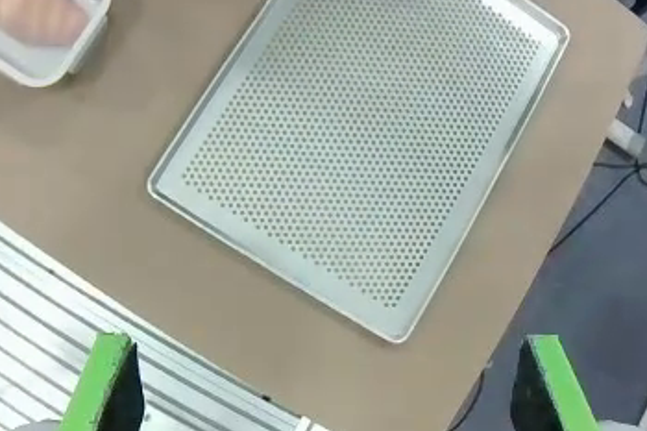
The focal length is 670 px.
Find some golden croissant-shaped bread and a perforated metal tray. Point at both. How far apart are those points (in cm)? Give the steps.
Golden croissant-shaped bread: pixel (32, 8), depth ≈ 62.7 cm
Perforated metal tray: pixel (344, 147), depth ≈ 69.1 cm
Difference in the image plane ≈ 34.9 cm
Depth difference = 69.1 - 62.7 = 6.4 cm
Straight-line distance = √(difference in the image plane² + depth difference²) = √(34.9² + 6.4²) = 35.5 cm
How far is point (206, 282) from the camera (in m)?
0.657
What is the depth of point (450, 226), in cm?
69.3
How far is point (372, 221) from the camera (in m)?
0.685
